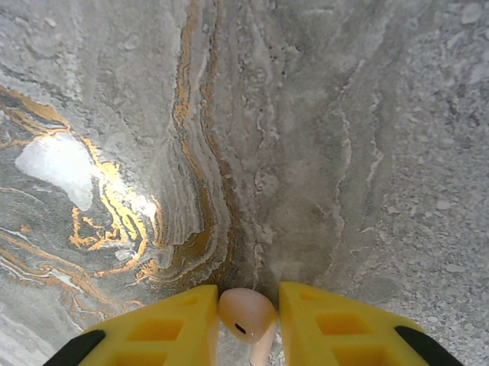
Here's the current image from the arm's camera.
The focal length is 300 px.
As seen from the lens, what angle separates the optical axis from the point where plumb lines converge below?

23°

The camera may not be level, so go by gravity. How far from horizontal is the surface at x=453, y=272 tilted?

0°

